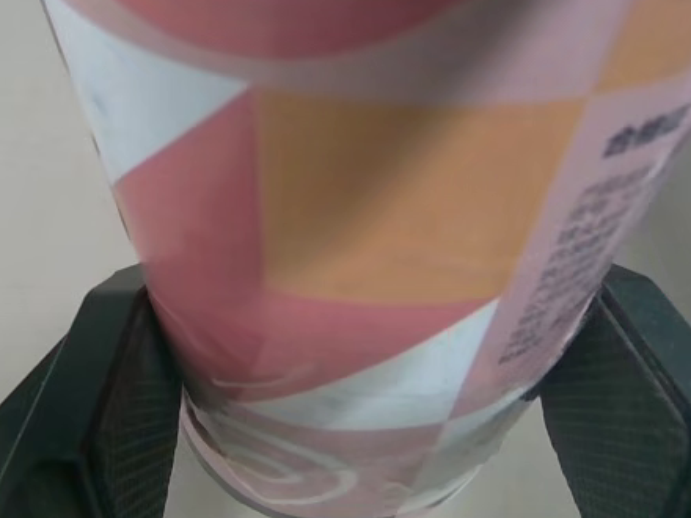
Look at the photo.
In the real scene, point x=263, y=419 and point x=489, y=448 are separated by 31 mm, point to point.
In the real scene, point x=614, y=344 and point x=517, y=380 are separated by 11 mm, point to point.
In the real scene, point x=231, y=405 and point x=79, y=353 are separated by 17 mm, point to point.
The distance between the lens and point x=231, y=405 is 68 mm.
